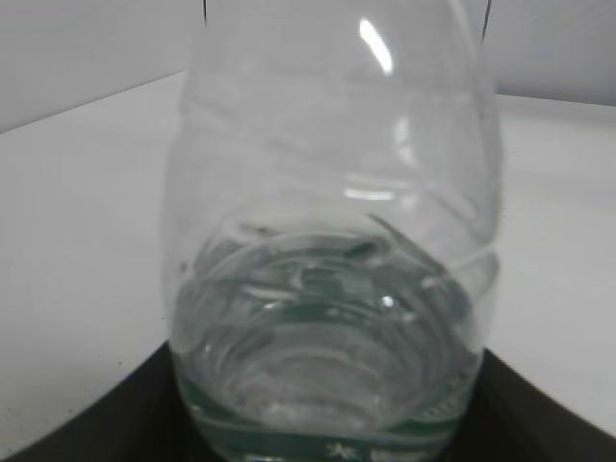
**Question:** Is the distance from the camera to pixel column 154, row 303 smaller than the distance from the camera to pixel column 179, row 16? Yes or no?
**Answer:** Yes

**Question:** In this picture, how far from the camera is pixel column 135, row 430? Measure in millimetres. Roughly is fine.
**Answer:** Approx. 73 mm

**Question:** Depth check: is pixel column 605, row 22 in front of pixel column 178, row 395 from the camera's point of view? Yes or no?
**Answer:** No

